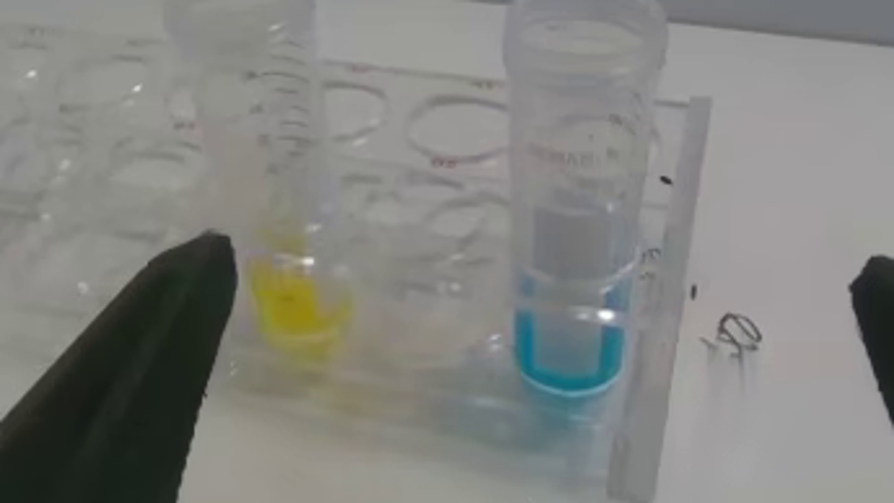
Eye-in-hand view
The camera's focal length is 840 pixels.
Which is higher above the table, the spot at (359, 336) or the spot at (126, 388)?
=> spot at (126, 388)
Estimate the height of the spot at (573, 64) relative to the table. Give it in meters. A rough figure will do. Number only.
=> 0.12
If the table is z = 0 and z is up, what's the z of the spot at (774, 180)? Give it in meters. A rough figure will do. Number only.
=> 0.00
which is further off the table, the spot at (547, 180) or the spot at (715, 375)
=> spot at (547, 180)
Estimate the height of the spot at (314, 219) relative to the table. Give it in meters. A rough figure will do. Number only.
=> 0.06
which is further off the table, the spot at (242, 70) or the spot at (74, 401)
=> spot at (74, 401)
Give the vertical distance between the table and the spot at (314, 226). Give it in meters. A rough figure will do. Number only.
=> 0.06
